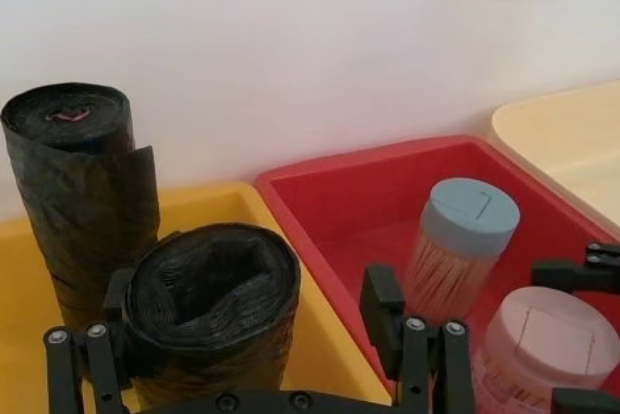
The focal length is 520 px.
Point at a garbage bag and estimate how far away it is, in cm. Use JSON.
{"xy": [84, 180], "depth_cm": 18.9}
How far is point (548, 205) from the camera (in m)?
0.33
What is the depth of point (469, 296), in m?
0.32
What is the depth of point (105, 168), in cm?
18.8
